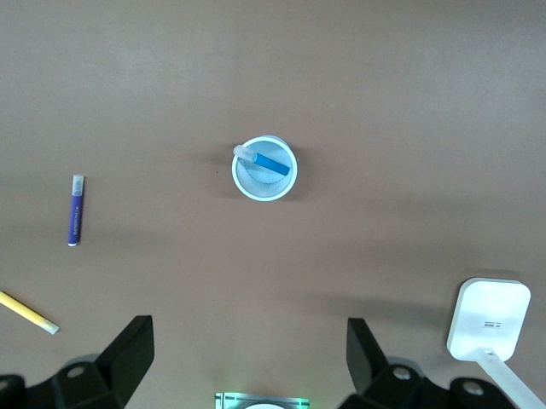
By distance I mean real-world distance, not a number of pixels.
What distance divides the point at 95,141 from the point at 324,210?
0.405 m

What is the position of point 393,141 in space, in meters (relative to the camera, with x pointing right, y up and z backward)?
(0.193, 0.104, -0.535)

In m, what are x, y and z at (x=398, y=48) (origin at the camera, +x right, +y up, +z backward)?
(0.188, 0.240, -0.498)

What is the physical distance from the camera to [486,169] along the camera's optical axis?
0.540m

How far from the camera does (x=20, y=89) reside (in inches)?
21.09

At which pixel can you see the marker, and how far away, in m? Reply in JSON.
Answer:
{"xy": [264, 161], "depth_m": 0.486}

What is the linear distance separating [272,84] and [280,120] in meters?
0.056

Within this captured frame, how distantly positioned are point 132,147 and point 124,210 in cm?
11.2

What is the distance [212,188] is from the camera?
56.6 centimetres

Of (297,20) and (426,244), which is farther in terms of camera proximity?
(426,244)

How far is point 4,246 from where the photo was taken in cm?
60.9

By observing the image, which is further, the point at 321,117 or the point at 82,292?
the point at 82,292

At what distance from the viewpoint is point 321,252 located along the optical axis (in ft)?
1.930

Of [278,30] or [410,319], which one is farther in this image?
[410,319]

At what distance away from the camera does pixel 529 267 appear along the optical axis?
0.581m

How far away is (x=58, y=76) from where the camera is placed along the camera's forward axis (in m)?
0.528

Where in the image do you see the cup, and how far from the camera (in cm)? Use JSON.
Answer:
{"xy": [266, 183], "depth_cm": 55.3}

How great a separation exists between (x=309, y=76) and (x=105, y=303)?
559mm

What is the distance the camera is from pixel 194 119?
537 millimetres
